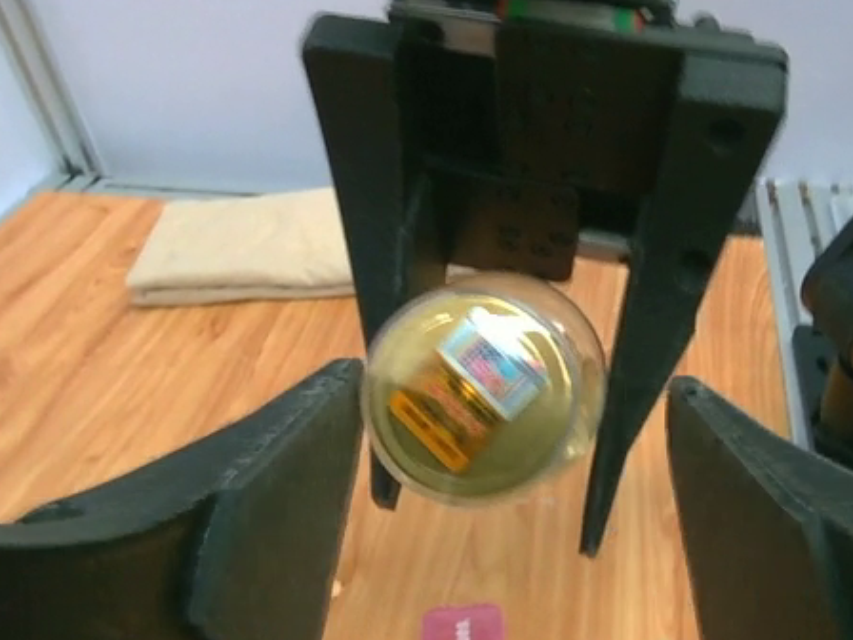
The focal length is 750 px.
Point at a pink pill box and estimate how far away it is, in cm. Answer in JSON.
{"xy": [459, 637], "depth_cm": 35.6}
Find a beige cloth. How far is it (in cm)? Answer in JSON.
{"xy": [261, 246], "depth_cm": 61.4}
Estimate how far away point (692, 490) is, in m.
0.12
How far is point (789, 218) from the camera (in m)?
0.67
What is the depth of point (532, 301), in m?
0.15
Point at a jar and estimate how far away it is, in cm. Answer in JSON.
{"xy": [486, 374], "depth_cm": 13.4}
